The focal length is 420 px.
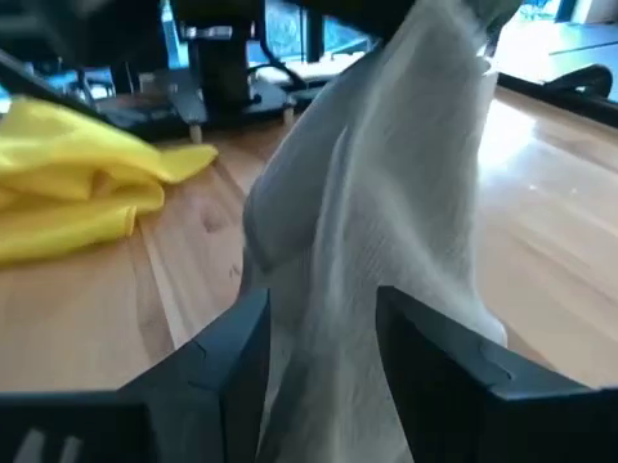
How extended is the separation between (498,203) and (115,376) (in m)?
0.309

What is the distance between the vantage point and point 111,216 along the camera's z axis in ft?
0.972

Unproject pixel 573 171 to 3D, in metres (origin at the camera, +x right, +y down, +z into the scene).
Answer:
(0.244, -0.055, 0.399)

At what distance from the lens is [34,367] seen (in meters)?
0.215

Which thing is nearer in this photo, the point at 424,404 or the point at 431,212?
the point at 424,404

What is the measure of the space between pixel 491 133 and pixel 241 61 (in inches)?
11.14

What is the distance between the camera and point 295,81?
52.7 cm

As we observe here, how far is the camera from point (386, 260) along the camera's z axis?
131 mm

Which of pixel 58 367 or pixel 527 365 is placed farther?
pixel 58 367

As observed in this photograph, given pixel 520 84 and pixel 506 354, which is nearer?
pixel 506 354

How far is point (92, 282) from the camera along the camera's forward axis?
0.269m

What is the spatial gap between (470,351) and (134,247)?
27.7 centimetres

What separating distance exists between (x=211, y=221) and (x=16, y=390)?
170 millimetres

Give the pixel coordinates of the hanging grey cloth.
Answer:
(371, 193)

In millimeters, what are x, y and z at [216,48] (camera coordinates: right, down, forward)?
(-95, -189, 425)

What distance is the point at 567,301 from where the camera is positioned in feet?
0.861

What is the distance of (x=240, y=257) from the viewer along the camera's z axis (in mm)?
292

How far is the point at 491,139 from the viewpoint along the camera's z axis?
458 mm
